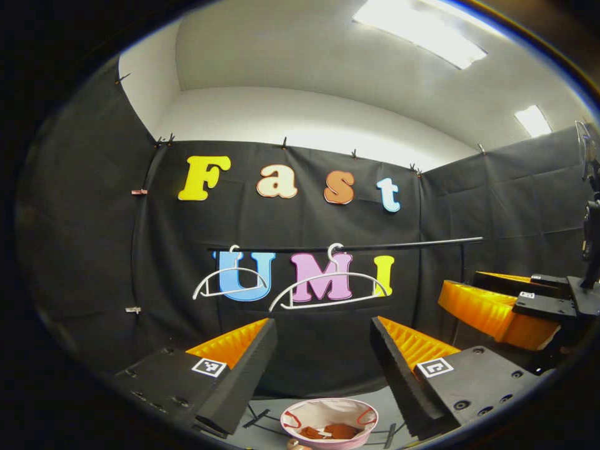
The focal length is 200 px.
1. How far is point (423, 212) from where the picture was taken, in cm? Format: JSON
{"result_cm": 106.8}
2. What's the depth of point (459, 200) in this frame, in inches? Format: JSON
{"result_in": 37.0}
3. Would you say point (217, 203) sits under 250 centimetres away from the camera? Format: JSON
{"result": true}
